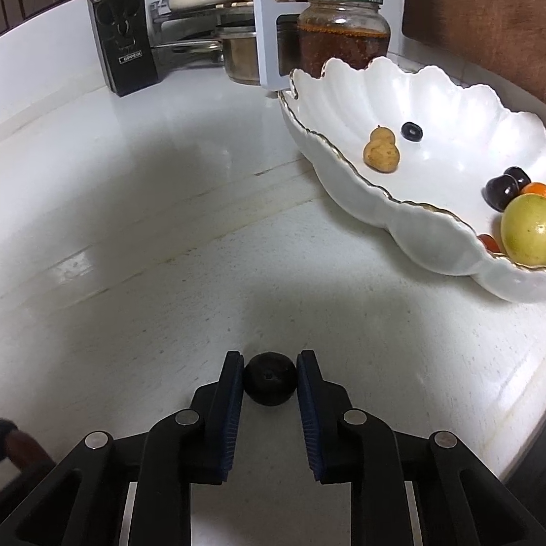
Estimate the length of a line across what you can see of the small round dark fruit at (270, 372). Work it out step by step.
Real span ≈ 2.2 cm
Opposite edges: (270, 351), (270, 406)
Apparent span = 406 - 351 = 55 px
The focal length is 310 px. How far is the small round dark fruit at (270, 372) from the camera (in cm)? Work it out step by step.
Depth = focal length · real span / apparent span = 310 · 2.2 / 55 = 12.4 cm
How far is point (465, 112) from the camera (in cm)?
23.4
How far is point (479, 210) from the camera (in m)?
0.19
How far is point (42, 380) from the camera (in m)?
0.13
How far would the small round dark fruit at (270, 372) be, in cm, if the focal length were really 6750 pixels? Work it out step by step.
Depth = focal length · real span / apparent span = 6750 · 2.2 / 55 = 270.0 cm
